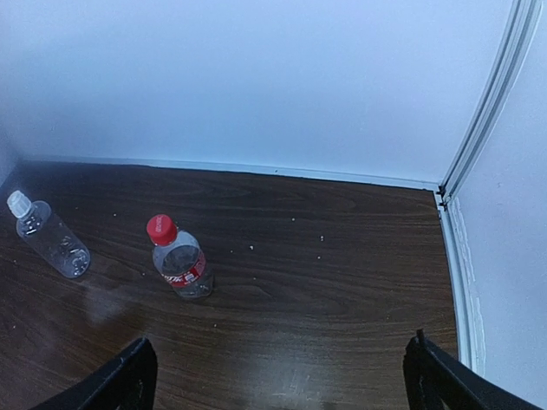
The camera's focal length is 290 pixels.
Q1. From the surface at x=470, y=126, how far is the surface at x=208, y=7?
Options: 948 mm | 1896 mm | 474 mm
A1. 474 mm

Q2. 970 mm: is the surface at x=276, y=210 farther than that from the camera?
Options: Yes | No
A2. No

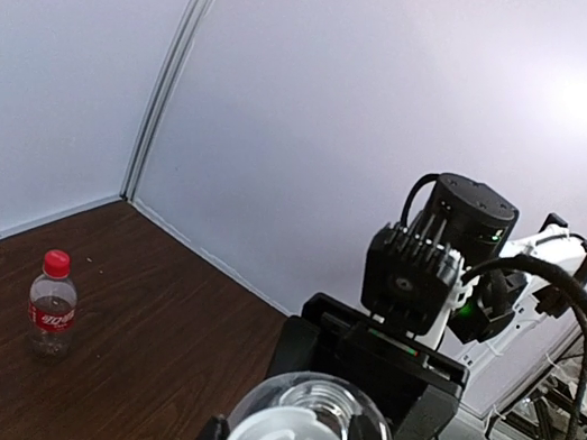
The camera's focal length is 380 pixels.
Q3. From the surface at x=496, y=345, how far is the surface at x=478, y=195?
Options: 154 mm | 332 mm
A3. 332 mm

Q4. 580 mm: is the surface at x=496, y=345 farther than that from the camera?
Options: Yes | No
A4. No

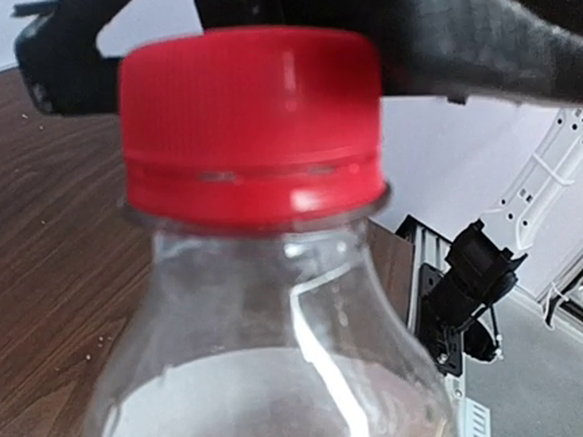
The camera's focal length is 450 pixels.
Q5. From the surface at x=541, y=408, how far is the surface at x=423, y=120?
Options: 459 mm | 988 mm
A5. 459 mm

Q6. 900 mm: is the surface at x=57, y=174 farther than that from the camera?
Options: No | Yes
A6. No

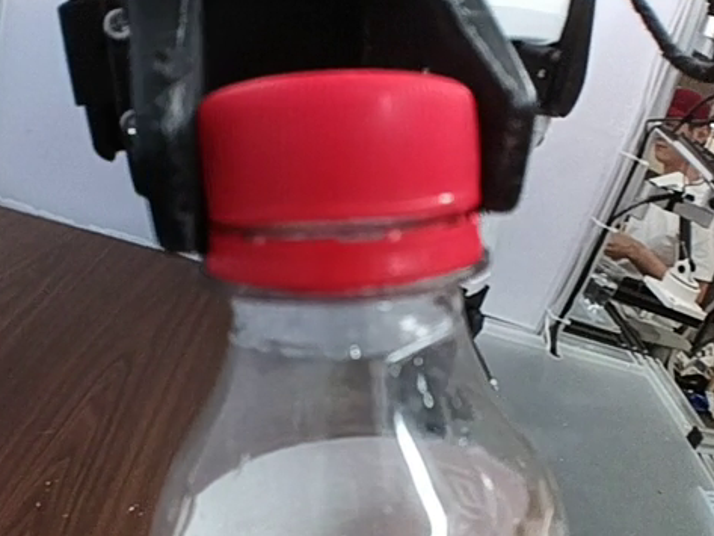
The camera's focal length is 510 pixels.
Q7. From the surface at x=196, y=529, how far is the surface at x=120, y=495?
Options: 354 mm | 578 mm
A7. 354 mm

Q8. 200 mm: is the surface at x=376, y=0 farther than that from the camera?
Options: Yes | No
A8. No

